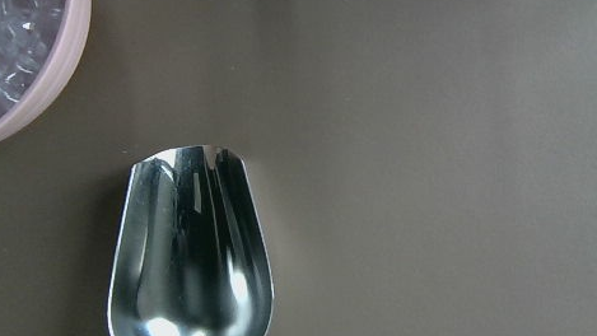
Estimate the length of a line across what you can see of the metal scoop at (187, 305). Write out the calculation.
Actual size: about 9.7 cm
Opposite edges: (110, 293), (270, 318)
Size in the image = sqrt((270 - 110)^2 + (318 - 293)^2) = 162 px
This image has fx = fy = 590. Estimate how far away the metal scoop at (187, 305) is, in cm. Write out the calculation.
Depth = focal length * actual size / size in the image = 590 * 9.7 / 162 = 35.3 cm
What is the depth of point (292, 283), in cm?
39.1
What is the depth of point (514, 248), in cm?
39.7
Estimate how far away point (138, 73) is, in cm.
39.2
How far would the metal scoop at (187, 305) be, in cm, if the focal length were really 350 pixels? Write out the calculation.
Depth = focal length * actual size / size in the image = 350 * 9.7 / 162 = 21.0 cm
